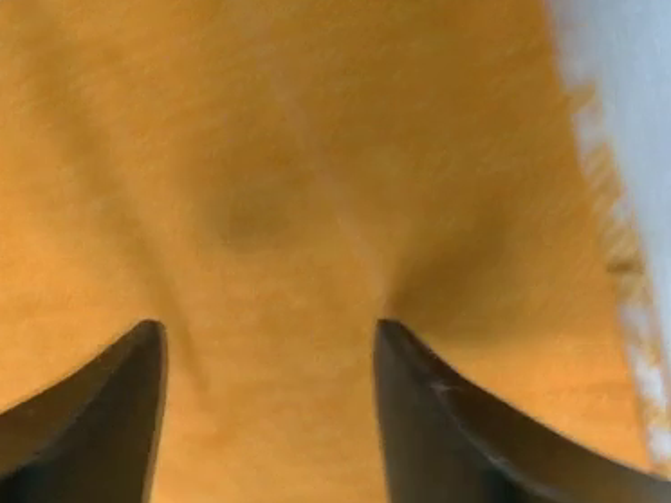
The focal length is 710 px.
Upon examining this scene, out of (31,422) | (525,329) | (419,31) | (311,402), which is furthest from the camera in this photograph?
(311,402)

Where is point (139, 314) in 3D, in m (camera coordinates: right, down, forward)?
(-0.050, 0.016, 0.178)

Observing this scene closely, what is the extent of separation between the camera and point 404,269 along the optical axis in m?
0.14

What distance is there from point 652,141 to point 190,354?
0.12 m

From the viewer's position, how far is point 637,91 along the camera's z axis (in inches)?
4.27

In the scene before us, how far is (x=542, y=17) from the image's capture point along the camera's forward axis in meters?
0.10

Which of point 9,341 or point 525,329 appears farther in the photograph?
point 9,341

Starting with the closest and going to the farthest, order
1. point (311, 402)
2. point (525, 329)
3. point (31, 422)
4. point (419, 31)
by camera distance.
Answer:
point (31, 422)
point (419, 31)
point (525, 329)
point (311, 402)

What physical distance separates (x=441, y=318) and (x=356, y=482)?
0.251ft

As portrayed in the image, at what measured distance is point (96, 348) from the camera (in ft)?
0.64

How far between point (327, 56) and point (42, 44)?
56mm

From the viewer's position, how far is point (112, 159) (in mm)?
144

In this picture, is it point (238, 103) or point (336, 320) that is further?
point (336, 320)

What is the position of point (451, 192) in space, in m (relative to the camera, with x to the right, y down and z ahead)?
(0.020, -0.011, 0.128)

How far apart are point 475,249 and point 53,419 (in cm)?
8.0

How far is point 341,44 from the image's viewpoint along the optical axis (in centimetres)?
11.4

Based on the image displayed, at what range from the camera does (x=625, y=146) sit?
11.5 cm

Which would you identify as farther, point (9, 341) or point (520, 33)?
point (9, 341)

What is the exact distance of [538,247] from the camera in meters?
0.13

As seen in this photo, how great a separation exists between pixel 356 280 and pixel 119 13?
0.228 feet

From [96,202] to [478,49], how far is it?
9.0 centimetres

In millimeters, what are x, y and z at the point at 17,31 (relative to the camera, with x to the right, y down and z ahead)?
(-60, -42, 128)

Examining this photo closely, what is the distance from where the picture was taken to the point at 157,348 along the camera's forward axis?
0.14 m
